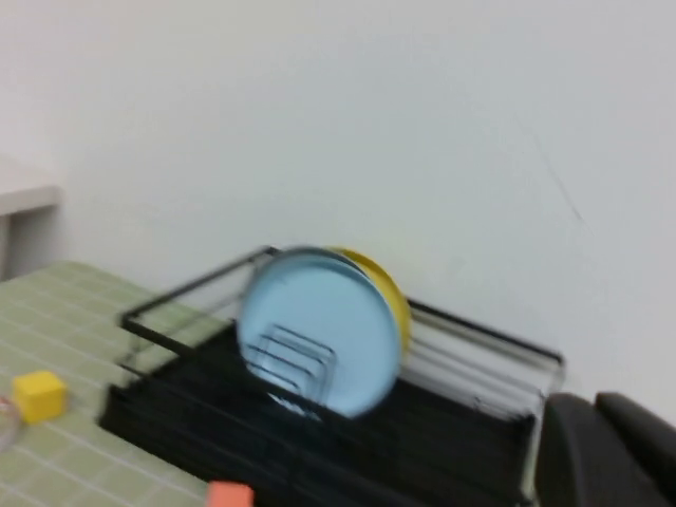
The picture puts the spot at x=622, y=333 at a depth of 70.2 cm.
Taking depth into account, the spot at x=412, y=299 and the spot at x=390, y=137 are 20.0 cm apart.
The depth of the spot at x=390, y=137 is 74.6 cm.
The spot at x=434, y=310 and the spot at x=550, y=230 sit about 16.4 cm from each other.
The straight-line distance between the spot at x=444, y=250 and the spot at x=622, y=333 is 21.3 cm.
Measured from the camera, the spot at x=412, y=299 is 79.5 cm away.
